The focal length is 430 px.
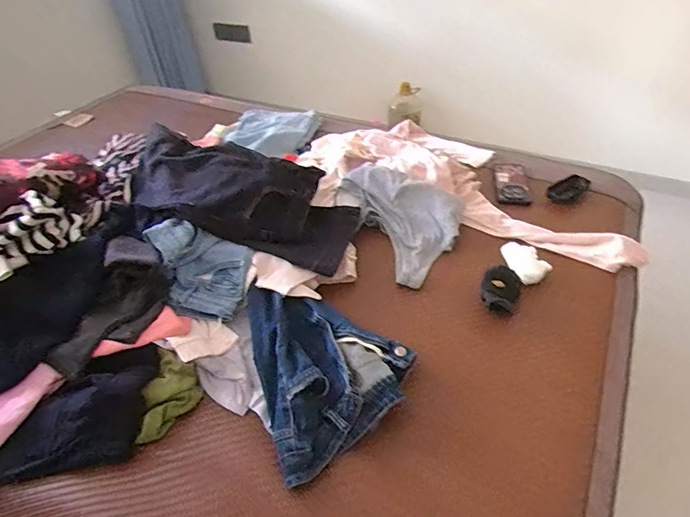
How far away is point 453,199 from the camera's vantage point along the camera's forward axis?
3.030ft

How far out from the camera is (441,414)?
2.091 ft

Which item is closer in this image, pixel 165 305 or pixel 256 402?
pixel 256 402

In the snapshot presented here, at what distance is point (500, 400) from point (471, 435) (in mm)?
75

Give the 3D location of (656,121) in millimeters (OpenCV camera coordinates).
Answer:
(1425, -624, 1984)

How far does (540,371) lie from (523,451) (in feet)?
0.443

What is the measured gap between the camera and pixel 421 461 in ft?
1.923

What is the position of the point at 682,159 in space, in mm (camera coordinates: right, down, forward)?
(1544, -453, 1984)

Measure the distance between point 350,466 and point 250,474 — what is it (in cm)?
13.7

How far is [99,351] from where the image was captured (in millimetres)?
676

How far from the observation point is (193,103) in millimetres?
1515

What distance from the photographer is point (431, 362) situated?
2.305 ft

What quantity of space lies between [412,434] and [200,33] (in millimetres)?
2404

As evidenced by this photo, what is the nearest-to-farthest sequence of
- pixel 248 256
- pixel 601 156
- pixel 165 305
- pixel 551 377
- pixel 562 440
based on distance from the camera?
pixel 562 440, pixel 551 377, pixel 165 305, pixel 248 256, pixel 601 156

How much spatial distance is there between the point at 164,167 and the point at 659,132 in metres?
2.150

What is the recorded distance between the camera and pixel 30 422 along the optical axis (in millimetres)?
633

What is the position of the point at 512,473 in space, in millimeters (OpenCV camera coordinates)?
(221, 285, 575)

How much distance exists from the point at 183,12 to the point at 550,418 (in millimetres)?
2727

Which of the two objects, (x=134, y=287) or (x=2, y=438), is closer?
(x=2, y=438)

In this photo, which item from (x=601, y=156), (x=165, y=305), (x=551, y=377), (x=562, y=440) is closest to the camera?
(x=562, y=440)

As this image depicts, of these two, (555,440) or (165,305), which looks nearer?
(555,440)

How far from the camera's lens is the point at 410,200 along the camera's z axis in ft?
3.040

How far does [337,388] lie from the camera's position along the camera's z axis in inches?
24.55
